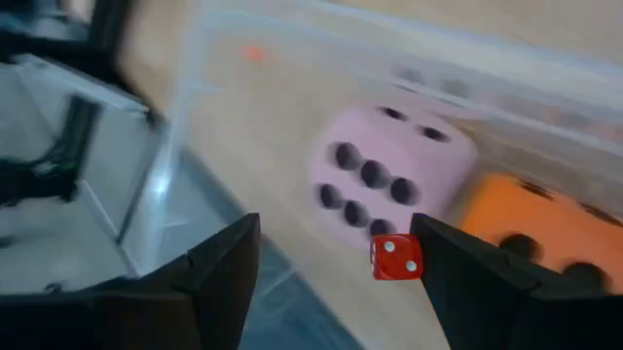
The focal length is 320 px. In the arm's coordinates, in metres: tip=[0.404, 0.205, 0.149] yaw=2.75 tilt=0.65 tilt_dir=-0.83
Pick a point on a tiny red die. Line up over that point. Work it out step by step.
Tiny red die: pixel (395, 258)
Going straight down, the gripper lands at: (401, 199)
Error right in the picture ≈ 0.021 m
Error up in the picture ≈ -0.006 m
Picture right, in the arm's axes = (cos(yaw), sin(yaw)) = (cos(2.75), sin(2.75)) = (-0.924, 0.382)
Picture up, in the arm's axes = (-sin(yaw), cos(yaw)) = (-0.382, -0.924)
Move = error right × picture right + error up × picture up = 0.021 × (-0.924, 0.382) + (-0.006) × (-0.382, -0.924) = (-0.017, 0.014) m
Goal = tip + move = (0.404, 0.205) + (-0.017, 0.014) = (0.387, 0.219) m
Distance to move = √((-0.017)² + 0.014²) = 0.022 m
Already lined up (within 0.02 m)? 0.022 ≥ 0.02, so no
